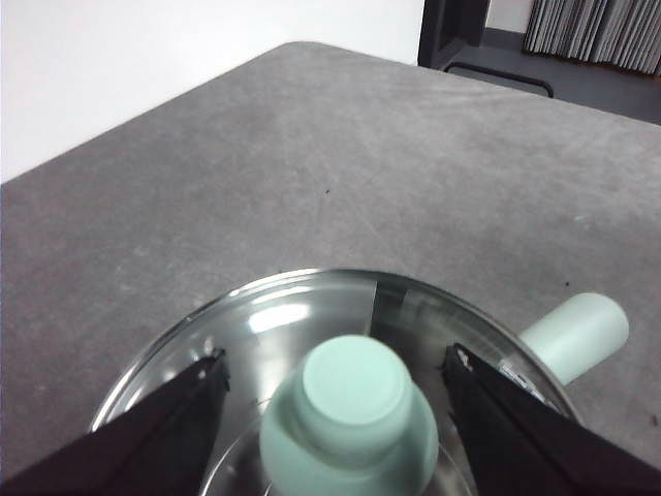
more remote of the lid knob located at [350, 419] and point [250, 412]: point [250, 412]
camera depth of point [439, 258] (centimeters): 42.6
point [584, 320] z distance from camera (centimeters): 22.1
